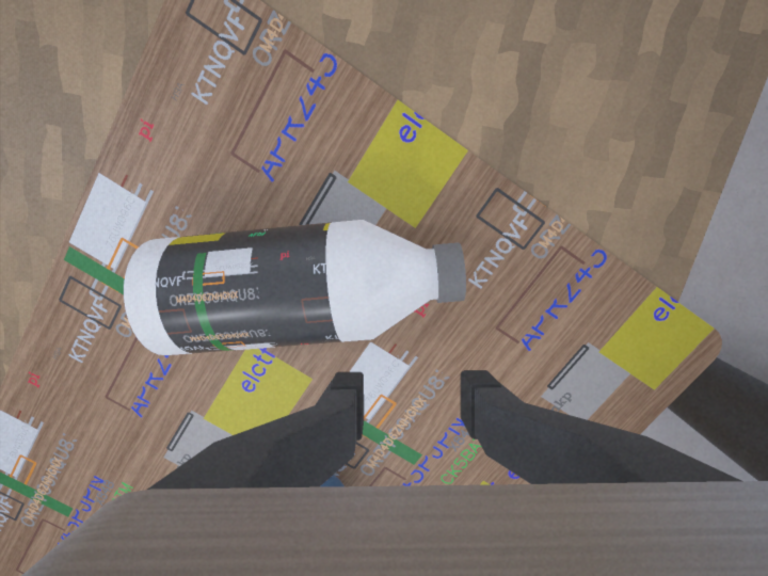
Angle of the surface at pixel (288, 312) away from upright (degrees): 81
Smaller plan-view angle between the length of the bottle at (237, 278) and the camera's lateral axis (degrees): 5
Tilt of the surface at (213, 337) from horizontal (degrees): 30
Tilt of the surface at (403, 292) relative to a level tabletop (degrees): 31
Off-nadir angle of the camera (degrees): 15
